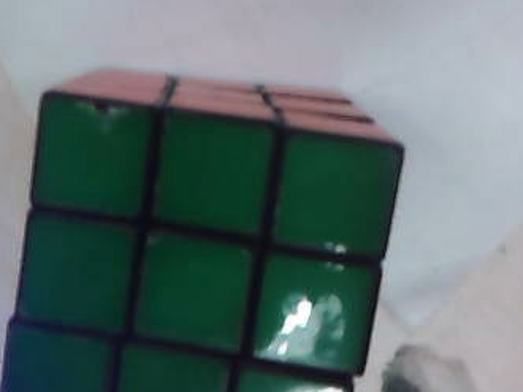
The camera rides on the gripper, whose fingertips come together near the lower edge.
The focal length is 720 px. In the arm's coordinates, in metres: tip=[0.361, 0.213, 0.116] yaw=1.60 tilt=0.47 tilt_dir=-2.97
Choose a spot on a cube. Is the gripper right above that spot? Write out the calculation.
Cube: pixel (203, 292)
Spot straight below the gripper: (131, 319)
Gap right in the image: about 0.012 m
Gap up in the image: about 0.005 m
Image right, in the arm's axes = (cos(yaw), sin(yaw)) = (cos(1.60), sin(1.60)) = (-0.029, 1.000)
Image up, in the arm's axes = (-sin(yaw), cos(yaw)) = (-1.000, -0.029)
Move = gap right * image right + gap up * image up = 0.012 * (-0.029, 1.000) + 0.005 * (-1.000, -0.029) = (-0.005, 0.012) m
Goal = tip + move = (0.361, 0.213) + (-0.005, 0.012) = (0.356, 0.225) m
Distance to move = sqrt((-0.005)^2 + 0.012^2) = 0.013 m
Lined up (within 0.02 m)? 0.013 < 0.02, so yes
